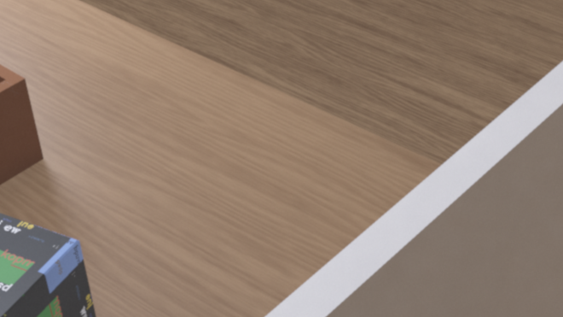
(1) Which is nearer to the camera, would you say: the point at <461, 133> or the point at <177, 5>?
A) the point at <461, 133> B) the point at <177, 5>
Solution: A) the point at <461, 133>
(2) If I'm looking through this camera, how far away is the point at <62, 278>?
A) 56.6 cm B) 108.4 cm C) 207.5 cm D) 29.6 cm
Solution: A) 56.6 cm
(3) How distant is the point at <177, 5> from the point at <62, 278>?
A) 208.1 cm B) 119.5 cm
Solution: A) 208.1 cm
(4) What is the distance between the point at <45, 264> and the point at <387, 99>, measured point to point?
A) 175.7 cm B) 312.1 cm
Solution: A) 175.7 cm
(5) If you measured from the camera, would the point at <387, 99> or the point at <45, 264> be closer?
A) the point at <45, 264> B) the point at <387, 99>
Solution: A) the point at <45, 264>
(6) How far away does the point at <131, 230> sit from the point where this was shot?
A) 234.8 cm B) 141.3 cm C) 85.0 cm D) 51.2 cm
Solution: C) 85.0 cm
